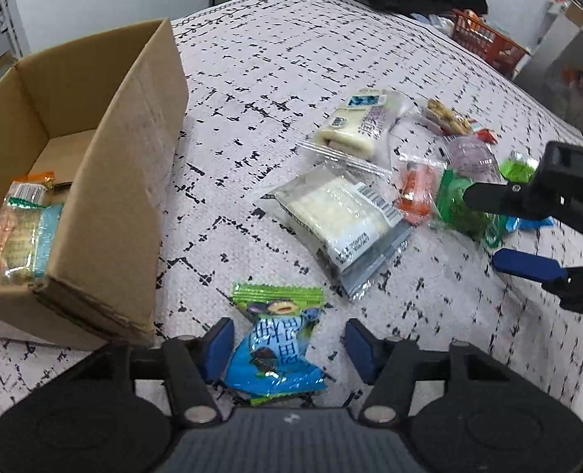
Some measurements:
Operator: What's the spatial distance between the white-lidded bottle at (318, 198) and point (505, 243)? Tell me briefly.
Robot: The camera can't see the white-lidded bottle from here.
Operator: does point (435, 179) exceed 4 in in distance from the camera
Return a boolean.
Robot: True
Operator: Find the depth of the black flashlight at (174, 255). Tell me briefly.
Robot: The camera can't see the black flashlight from here.
